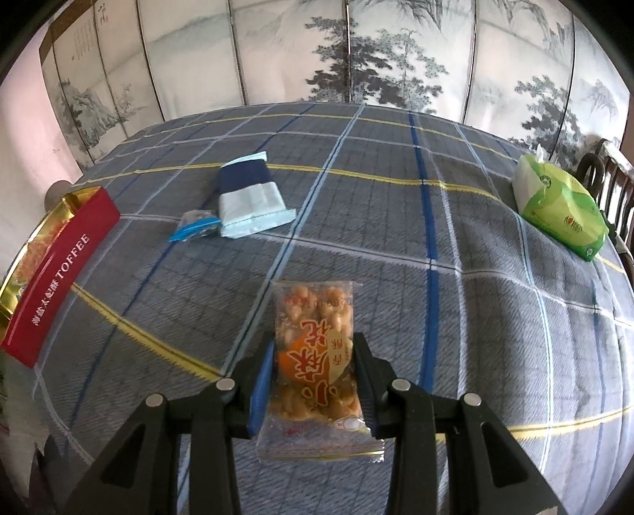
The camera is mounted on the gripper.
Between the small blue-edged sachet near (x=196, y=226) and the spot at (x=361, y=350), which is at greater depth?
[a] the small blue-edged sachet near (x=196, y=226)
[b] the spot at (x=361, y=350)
[a] the small blue-edged sachet near (x=196, y=226)
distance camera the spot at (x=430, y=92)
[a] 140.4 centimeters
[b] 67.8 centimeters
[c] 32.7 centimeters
[b] 67.8 centimeters
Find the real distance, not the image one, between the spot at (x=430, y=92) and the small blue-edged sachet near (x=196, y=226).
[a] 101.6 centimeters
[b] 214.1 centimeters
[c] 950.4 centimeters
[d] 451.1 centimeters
[a] 101.6 centimeters
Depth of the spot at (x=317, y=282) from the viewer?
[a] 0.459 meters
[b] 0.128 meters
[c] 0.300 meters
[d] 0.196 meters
[b] 0.128 meters
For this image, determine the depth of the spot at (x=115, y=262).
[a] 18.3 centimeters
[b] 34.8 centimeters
[a] 18.3 centimeters
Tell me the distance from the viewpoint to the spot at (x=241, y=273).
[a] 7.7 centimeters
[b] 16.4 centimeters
[b] 16.4 centimeters
